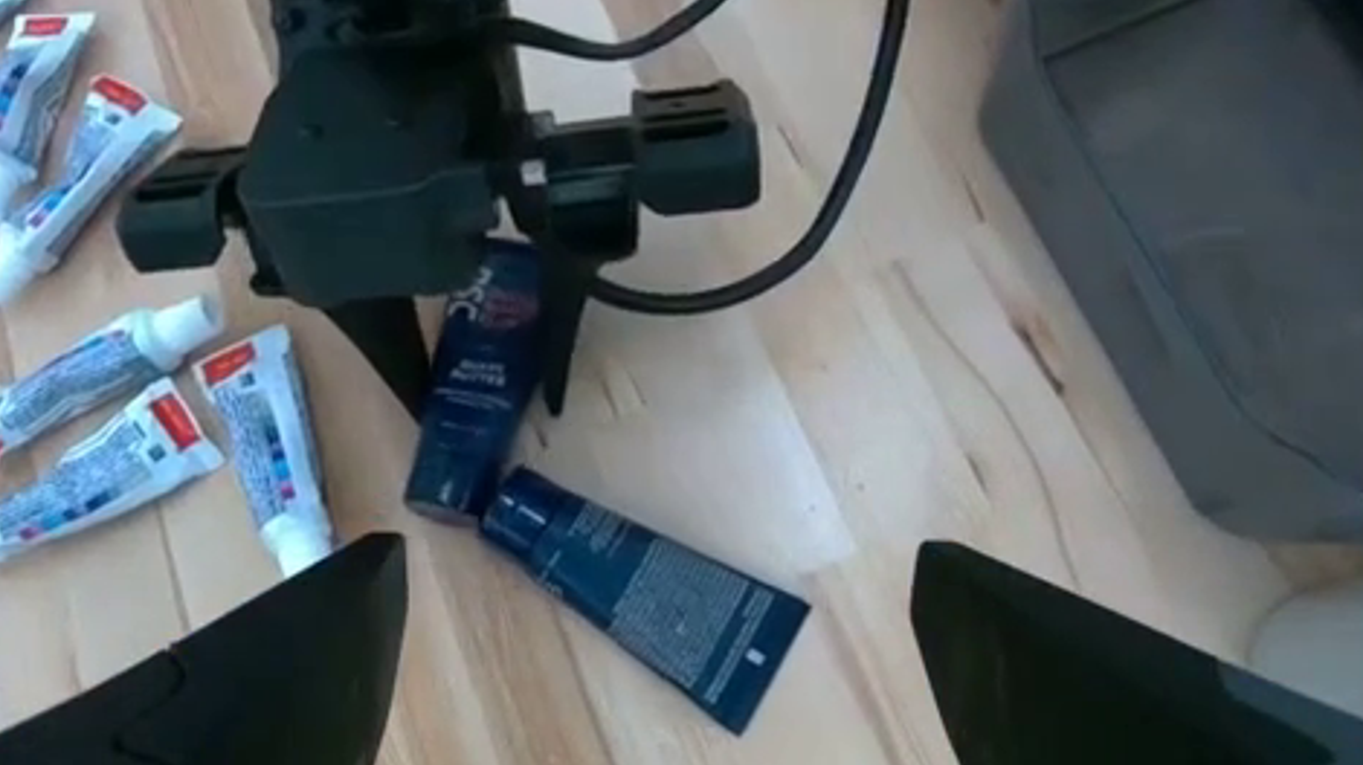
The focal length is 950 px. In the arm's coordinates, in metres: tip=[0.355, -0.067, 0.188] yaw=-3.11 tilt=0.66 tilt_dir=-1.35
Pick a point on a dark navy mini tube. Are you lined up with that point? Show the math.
Dark navy mini tube: at (709, 624)
Where the gripper would land if lowered vertically: (695, 649)
Offset right in the image ≈ 0.004 m
Offset up in the image ≈ 0.008 m
Image right, in the arm's axes = (cos(yaw), sin(yaw)) = (cos(-3.11), sin(-3.11)) = (-1.000, -0.032)
Image up, in the arm's axes = (-sin(yaw), cos(yaw)) = (0.032, -1.000)
Move = offset right · image right + offset up · image up = 0.004 · (-1.000, -0.032) + 0.008 · (0.032, -1.000) = (-0.004, -0.008) m
New position = tip + move = (0.355, -0.067) + (-0.004, -0.008) = (0.351, -0.075) m
Length of the move = √((-0.004)² + (-0.008)²) = 0.009 m
Lined up (within 0.02 m)? 0.009 < 0.02, so yes
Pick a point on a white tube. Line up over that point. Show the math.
White tube: at (149, 453)
Where the gripper would land if lowered vertically: (695, 649)
Offset right in the image ≈ -0.188 m
Offset up in the image ≈ 0.068 m
Image right, in the arm's axes = (cos(yaw), sin(yaw)) = (cos(-3.11), sin(-3.11)) = (-1.000, -0.032)
Image up, in the arm's axes = (-sin(yaw), cos(yaw)) = (0.032, -1.000)
Move = offset right · image right + offset up · image up = -0.188 · (-1.000, -0.032) + 0.068 · (0.032, -1.000) = (0.190, -0.062) m
New position = tip + move = (0.355, -0.067) + (0.190, -0.062) = (0.545, -0.129) m
Length of the move = √(0.190² + (-0.062)²) = 0.200 m
Lined up to begin with (within 0.02 m)? 0.200 ≥ 0.02, so no
